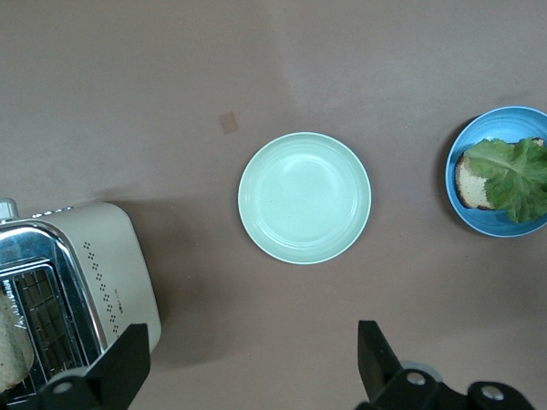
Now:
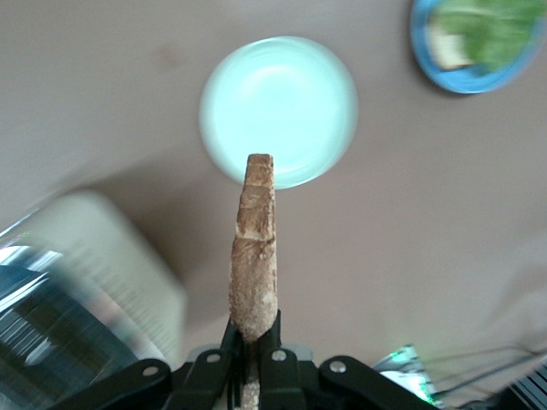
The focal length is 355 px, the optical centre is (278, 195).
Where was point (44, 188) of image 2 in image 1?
[92, 191]
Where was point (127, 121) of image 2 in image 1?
[178, 161]
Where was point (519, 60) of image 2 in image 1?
[542, 220]
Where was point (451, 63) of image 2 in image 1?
[474, 202]
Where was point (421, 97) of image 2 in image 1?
[440, 223]
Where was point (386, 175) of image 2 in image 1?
[388, 285]
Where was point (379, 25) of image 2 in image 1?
[416, 151]
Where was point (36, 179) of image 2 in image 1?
[89, 181]
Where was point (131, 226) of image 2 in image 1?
[145, 248]
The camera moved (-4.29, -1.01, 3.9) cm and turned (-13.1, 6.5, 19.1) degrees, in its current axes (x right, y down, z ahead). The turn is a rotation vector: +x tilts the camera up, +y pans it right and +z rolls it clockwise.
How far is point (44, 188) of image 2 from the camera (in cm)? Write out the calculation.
Match in image 1: (92, 191)
Lens distortion: small
With the camera's turn undone = (92, 191) rotated by (13.1, -6.5, -19.1) degrees = (32, 181)
Parallax in x = 32 - 44 = -12 px
Pixels from centre = 32 - 278 = -246 px
Depth = (focal length * move right - pixels from centre * move ahead) / parallax = (355 * (-4.29) - (-246) * 3.9) / (-12) = (-1522.95 - (-959.4)) / (-12) = -563.55 / (-12) = 47.0 cm
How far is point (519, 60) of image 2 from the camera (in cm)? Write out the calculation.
Match in image 1: (542, 220)
Lens distortion: small
With the camera's turn undone = (542, 220) rotated by (13.1, -6.5, -19.1) degrees = (474, 62)
Parallax in x = 474 - 519 = -45 px
Pixels from centre = 474 - 278 = 196 px
Depth = (focal length * move right - pixels from centre * move ahead) / parallax = (355 * (-4.29) - 196 * 3.9) / (-45) = (-1522.95 - 764.4) / (-45) = -2287.35 / (-45) = 50.8 cm
